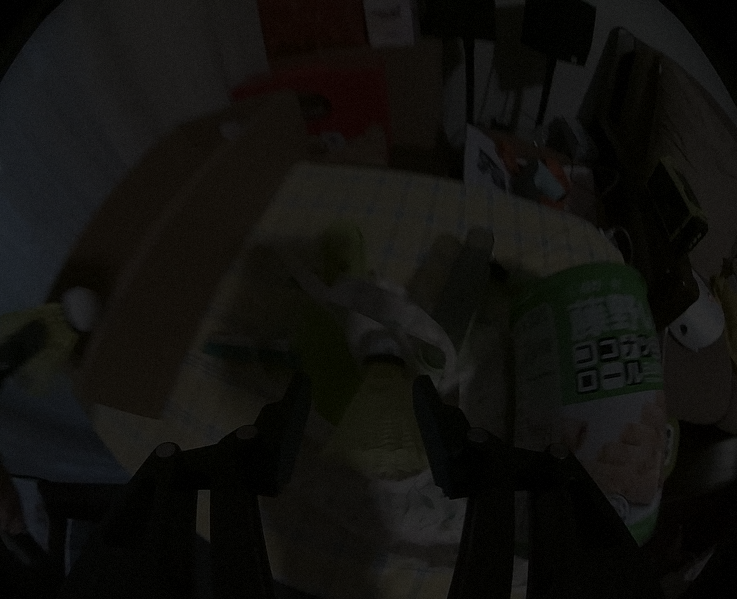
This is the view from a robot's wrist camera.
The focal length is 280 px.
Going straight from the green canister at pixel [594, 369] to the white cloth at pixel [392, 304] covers 10cm.
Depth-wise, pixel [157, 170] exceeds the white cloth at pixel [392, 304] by 19cm.
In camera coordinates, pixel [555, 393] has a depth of 10cm.
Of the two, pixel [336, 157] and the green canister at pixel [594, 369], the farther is pixel [336, 157].
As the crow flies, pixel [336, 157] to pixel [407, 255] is 46cm.
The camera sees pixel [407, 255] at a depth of 24cm.
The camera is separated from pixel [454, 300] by 16cm.
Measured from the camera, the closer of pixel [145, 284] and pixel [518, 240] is pixel [145, 284].
